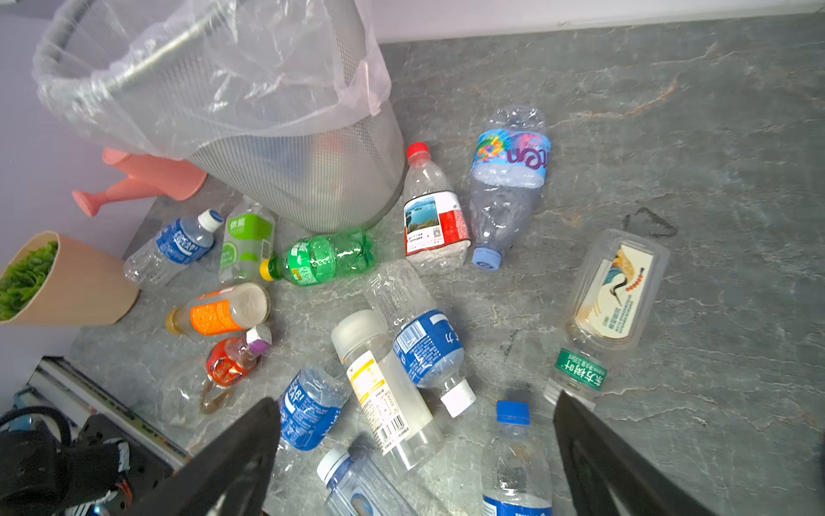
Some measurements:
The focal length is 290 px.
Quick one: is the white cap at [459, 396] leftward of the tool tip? no
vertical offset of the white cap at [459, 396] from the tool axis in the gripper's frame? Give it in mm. down by 155 mm
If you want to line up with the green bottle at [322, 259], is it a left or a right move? left
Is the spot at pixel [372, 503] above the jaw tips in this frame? no
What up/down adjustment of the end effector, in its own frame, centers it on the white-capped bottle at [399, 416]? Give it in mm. down by 167 mm
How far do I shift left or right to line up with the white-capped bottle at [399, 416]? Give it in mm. left by 15 mm
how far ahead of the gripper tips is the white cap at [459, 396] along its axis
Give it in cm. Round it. 13 cm
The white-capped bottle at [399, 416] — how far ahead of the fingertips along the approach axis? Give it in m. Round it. 0.12 m
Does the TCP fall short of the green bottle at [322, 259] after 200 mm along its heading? yes
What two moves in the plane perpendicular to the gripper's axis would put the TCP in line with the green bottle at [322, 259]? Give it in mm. left by 120 mm / down by 85 mm
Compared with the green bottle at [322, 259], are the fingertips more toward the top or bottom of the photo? bottom
